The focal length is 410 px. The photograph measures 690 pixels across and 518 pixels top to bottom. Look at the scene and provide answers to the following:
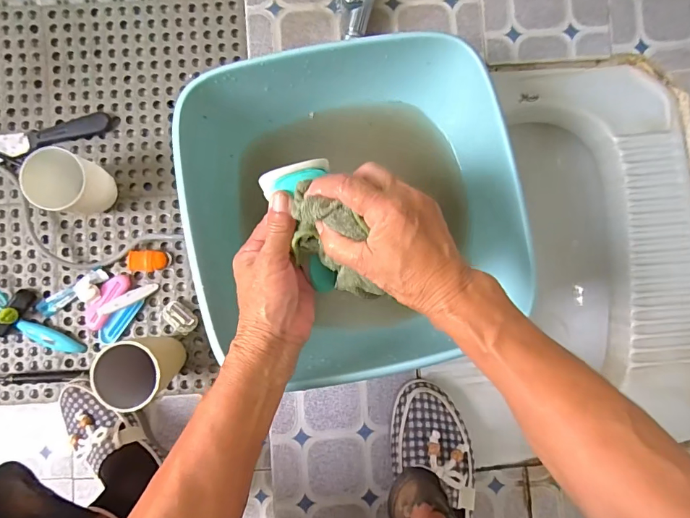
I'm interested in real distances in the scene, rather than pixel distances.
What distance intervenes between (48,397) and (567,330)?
0.762m

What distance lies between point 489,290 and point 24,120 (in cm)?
68.4

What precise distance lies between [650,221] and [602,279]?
9.3cm

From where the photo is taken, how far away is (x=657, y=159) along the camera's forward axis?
1.749 ft

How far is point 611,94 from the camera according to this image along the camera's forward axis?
54.0 centimetres

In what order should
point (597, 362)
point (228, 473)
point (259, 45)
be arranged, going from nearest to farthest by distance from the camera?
point (228, 473) < point (259, 45) < point (597, 362)

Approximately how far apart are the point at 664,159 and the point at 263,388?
1.873 feet

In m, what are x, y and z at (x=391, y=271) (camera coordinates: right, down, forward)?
(0.034, 0.009, 0.298)

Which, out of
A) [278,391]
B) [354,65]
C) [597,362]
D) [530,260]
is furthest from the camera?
[597,362]

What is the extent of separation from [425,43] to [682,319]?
0.460 meters

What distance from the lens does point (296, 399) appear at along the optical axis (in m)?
0.490

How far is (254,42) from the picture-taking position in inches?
20.42

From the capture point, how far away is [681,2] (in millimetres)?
531

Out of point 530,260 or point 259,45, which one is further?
point 259,45

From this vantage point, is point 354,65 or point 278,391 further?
point 354,65

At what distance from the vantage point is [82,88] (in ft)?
1.985

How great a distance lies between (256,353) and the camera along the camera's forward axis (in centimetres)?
31.1

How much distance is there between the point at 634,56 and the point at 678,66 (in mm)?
57

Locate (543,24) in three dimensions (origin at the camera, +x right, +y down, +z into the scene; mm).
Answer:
(258, -304, 534)

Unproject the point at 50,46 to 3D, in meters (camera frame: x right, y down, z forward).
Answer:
(-0.430, -0.309, 0.600)

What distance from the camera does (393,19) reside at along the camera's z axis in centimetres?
52.4

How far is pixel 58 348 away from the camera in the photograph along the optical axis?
23.28 inches
